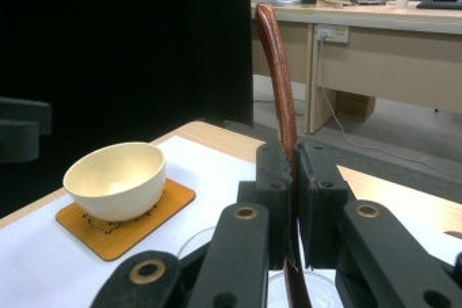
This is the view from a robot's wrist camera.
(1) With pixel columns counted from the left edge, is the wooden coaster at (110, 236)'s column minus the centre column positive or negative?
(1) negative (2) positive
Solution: 1
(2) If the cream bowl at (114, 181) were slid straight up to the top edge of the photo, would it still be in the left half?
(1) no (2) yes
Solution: 2
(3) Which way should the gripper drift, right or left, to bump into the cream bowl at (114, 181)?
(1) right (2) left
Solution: 2
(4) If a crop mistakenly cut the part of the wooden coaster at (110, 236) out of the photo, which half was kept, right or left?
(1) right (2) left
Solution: 1
